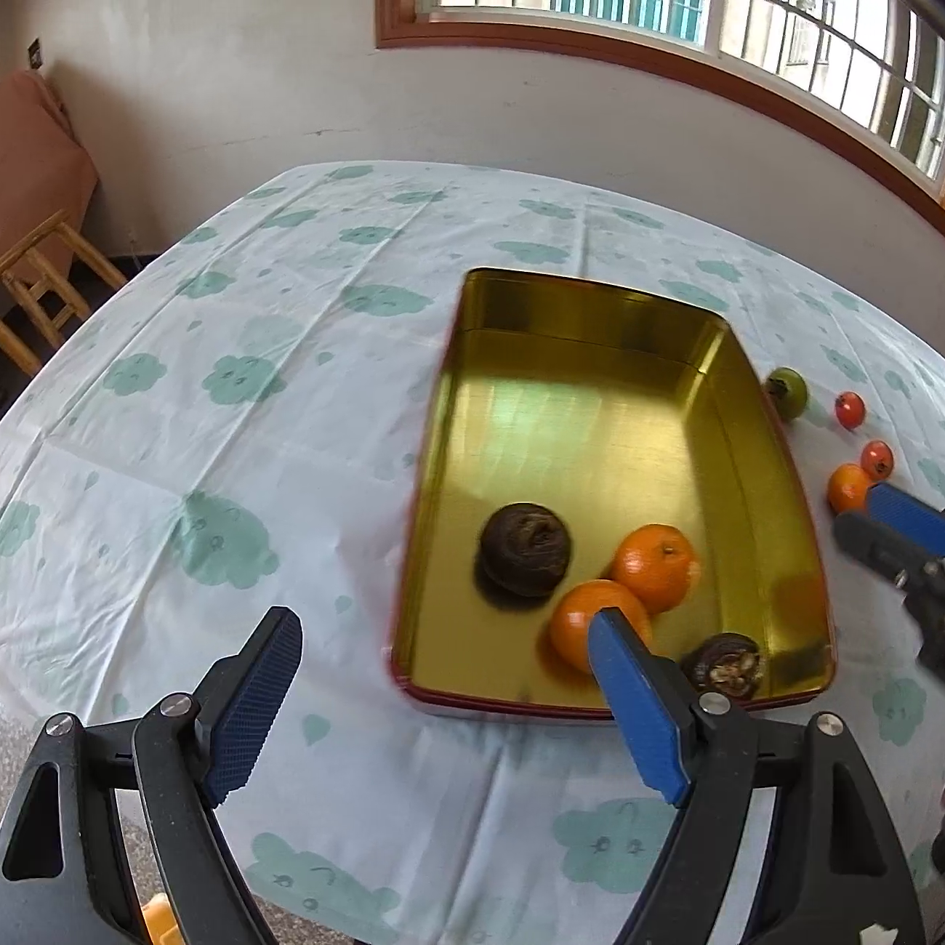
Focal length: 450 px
Q: From which side should air be blown at the gold tray at pixel [615, 408] to move it toward the photo's middle, left or right?
A: Right
Q: Which object has less sideways clearance from the picture's right border, the round green tomato at pixel [784, 385] or the dark brown fruit at pixel [526, 546]?
A: The round green tomato
Q: If you pan a magnifier downward starting at the photo's top edge, which of the round green tomato at pixel [784, 385] or the dark brown fruit at pixel [526, 546] does it pass over first?
A: The round green tomato
Q: Suppose the picture is reflected across a vertical line. Would the dark brown fruit at pixel [526, 546] then sit to the right or left of the round green tomato at pixel [784, 385]?
A: Right
